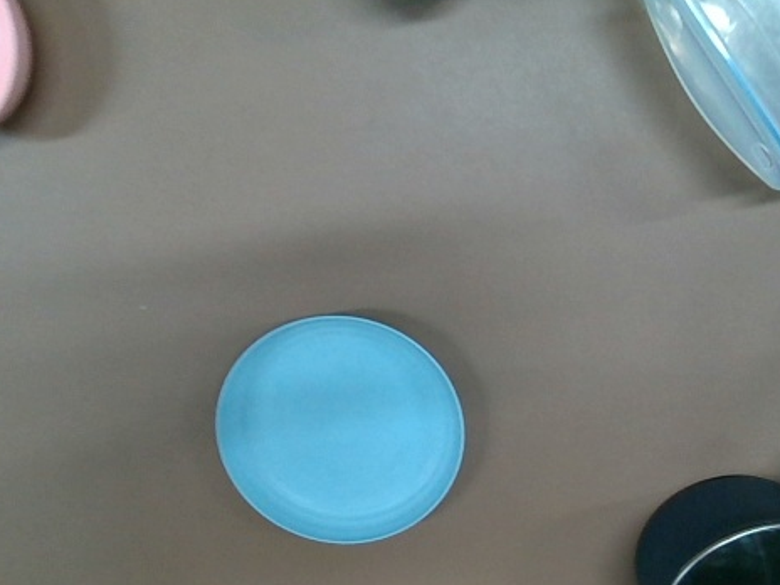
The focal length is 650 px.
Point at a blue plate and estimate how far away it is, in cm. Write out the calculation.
Pixel: (338, 422)
Edges: (216, 429), (463, 429)
Size in the image = 463 − 216 = 247 px
True size ≈ 20.3 cm
Depth = focal length × true size ÷ size in the image = 650 × 20.3 ÷ 247 = 53.4 cm
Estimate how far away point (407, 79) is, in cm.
45.3
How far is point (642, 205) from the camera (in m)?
0.476
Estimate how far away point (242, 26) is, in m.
0.446
